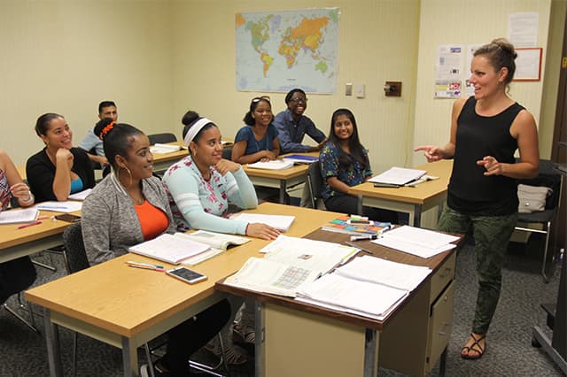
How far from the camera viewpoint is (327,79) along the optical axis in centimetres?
558

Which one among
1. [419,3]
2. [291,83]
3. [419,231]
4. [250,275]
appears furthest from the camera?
[291,83]

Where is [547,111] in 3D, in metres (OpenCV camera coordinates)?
(2.26, -0.65, 4.41)

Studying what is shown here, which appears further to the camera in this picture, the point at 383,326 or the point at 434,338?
the point at 434,338

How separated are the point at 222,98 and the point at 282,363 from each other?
4.97 m

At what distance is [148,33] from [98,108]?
1.28 m

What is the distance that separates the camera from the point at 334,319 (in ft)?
5.16

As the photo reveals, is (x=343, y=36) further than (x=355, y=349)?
Yes

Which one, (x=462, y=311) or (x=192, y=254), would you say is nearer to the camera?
(x=192, y=254)

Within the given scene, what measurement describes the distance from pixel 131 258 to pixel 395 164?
3846 mm

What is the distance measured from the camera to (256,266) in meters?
1.90

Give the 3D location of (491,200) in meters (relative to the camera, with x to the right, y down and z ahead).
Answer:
(0.97, 0.06, 2.41)

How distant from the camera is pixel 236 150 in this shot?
14.5 ft

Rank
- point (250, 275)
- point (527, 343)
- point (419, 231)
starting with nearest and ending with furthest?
point (250, 275)
point (419, 231)
point (527, 343)

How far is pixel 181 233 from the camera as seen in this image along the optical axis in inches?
92.7

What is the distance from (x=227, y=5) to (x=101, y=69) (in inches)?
64.0

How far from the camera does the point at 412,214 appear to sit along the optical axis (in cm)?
310

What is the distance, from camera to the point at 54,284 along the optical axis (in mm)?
1755

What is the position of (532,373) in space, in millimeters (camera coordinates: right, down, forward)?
(1203, 898, 2504)

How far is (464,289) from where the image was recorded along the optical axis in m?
3.50

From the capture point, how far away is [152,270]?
74.5 inches

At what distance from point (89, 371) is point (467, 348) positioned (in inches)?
74.4

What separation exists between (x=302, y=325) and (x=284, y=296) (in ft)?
0.36
